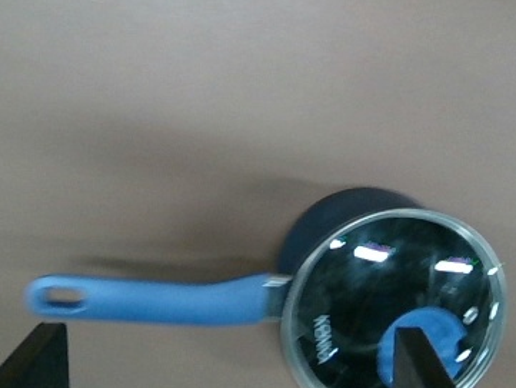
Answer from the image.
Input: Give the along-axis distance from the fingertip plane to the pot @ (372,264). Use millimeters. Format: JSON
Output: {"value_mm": 252}
